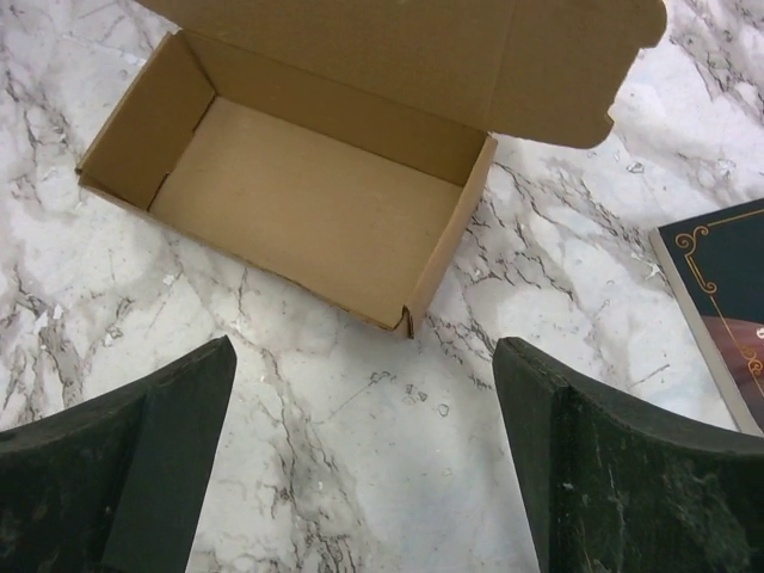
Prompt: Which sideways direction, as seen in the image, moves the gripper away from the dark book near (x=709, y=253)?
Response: Left

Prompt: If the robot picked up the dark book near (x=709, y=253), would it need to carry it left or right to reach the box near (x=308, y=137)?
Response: Left

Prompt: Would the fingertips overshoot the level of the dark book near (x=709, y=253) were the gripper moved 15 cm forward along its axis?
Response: Yes

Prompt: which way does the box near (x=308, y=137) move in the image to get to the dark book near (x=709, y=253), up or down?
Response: Down

